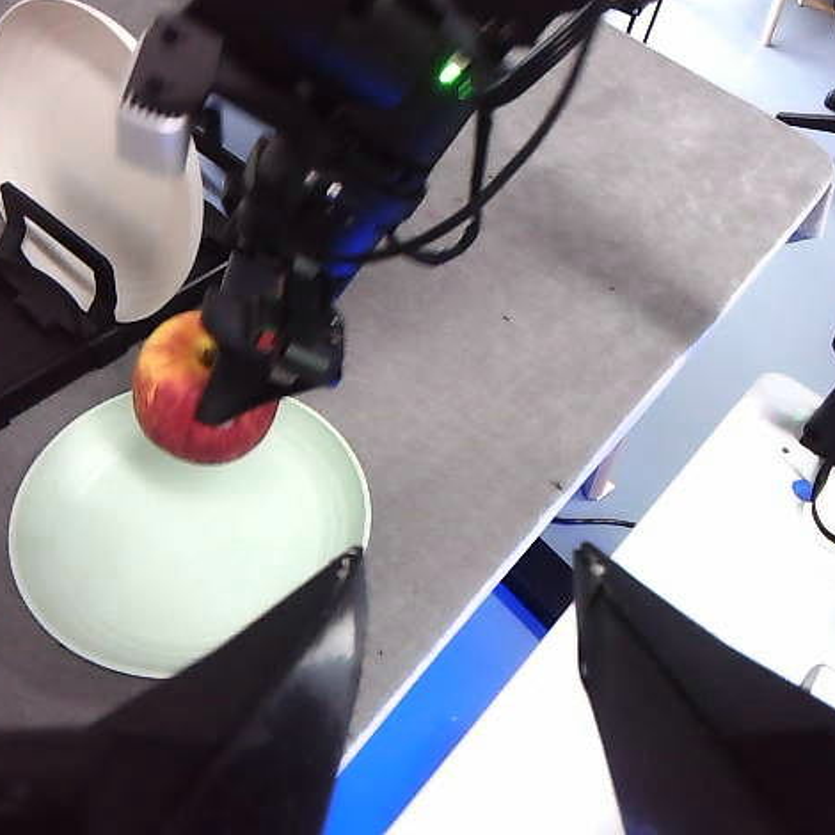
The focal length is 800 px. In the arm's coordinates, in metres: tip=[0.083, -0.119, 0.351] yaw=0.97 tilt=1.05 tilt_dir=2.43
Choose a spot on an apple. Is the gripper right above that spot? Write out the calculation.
Apple: at (176, 402)
Where the gripper would land: below the image
Error right in the image ≈ -0.108 m
Error up in the image ≈ 0.201 m
Image right, in the arm's axes = (cos(yaw), sin(yaw)) = (cos(0.97), sin(0.97)) = (0.565, 0.825)
Image up, in the arm's axes = (-sin(yaw), cos(yaw)) = (-0.825, 0.565)
Move = error right × image right + error up × image up = -0.108 × (0.565, 0.825) + 0.201 × (-0.825, 0.565) = (-0.227, 0.024) m
Target = tip + move = (0.083, -0.119) + (-0.227, 0.024) = (-0.144, -0.095) m
Length of the move = √((-0.227)² + 0.024²) = 0.228 m
Lined up (within 0.02 m)? 0.228 ≥ 0.02, so no
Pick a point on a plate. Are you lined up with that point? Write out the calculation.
Plate: at (183, 553)
Where the gripper would land: below the image
Error right in the image ≈ -0.112 m
Error up in the image ≈ 0.186 m
Image right, in the arm's axes = (cos(yaw), sin(yaw)) = (cos(0.97), sin(0.97)) = (0.565, 0.825)
Image up, in the arm's axes = (-sin(yaw), cos(yaw)) = (-0.825, 0.565)
Move = error right × image right + error up × image up = -0.112 × (0.565, 0.825) + 0.186 × (-0.825, 0.565) = (-0.217, 0.013) m
Target = tip + move = (0.083, -0.119) + (-0.217, 0.013) = (-0.134, -0.106) m
Length of the move = √((-0.217)² + 0.013²) = 0.217 m
Lined up (within 0.02 m)? 0.217 ≥ 0.02, so no
